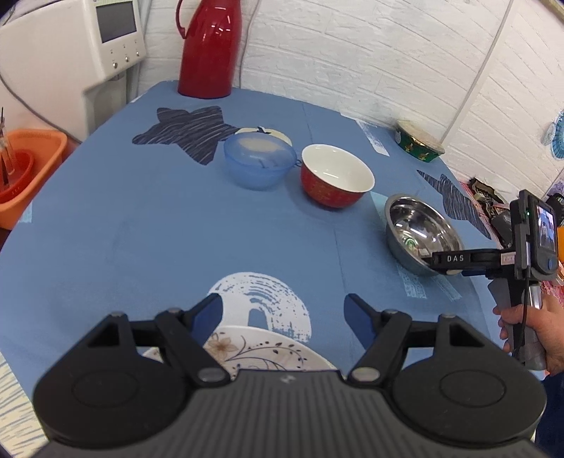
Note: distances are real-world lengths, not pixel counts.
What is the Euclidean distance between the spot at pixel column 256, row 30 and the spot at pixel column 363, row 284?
It comes to 63.6 cm.

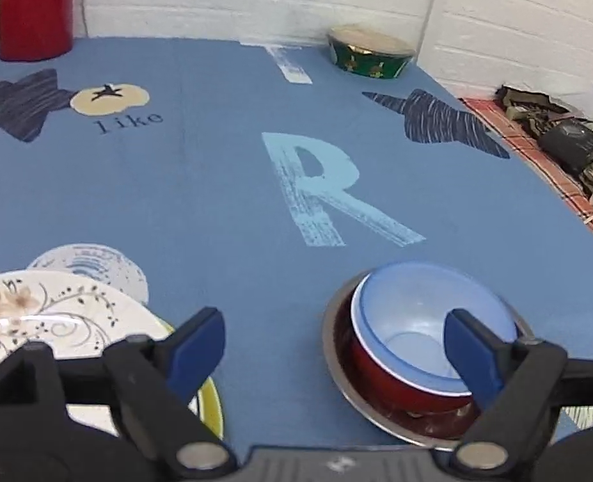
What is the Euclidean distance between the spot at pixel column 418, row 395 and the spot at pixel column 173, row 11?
It comes to 77.5 cm.

